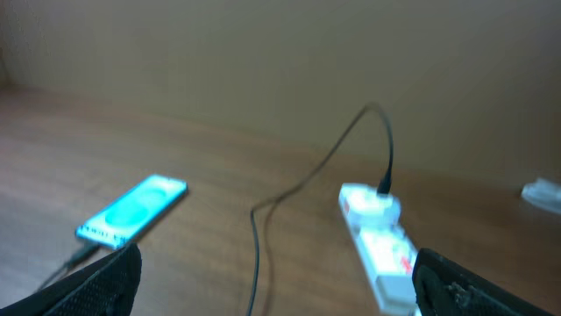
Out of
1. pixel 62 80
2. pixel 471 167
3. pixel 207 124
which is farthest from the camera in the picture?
pixel 62 80

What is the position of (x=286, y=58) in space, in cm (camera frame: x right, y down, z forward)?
(1.7, -20.1, 57.8)

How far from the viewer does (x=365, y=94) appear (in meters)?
0.562

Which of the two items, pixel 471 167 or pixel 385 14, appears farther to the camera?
pixel 471 167

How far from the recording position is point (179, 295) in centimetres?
28.1

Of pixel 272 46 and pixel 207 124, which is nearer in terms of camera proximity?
pixel 272 46

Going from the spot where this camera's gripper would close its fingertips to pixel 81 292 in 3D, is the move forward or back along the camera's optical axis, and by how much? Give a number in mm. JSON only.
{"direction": "back", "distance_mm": 28}

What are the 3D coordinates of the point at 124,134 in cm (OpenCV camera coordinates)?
(-32.8, -4.8, 60.3)

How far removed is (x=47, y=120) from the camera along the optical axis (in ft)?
2.058

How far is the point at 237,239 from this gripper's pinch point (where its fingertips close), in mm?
278

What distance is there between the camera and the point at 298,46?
562 mm

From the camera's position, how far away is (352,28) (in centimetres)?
52.2

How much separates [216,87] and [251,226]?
382mm

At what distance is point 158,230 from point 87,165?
22.3 centimetres

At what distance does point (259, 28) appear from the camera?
570 millimetres

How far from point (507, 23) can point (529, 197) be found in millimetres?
321

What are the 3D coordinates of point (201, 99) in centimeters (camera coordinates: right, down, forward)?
(-18.2, -13.6, 67.4)

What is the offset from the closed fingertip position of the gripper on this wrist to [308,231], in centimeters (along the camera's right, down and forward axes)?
(4.1, 6.6, 29.3)

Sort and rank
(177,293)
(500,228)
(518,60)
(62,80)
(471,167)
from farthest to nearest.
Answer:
(62,80) > (471,167) > (518,60) > (500,228) > (177,293)

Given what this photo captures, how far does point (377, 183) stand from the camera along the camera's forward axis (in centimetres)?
52.5

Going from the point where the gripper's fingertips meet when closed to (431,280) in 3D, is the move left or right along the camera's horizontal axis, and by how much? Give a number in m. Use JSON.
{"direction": "right", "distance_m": 0.046}

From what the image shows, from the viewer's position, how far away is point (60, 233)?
33.6 cm

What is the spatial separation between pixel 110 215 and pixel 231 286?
18.9 cm

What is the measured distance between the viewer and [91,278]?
0.230 ft

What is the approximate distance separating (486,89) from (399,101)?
0.144m

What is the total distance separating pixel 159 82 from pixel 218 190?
1.269 ft

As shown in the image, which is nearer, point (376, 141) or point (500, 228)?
point (500, 228)
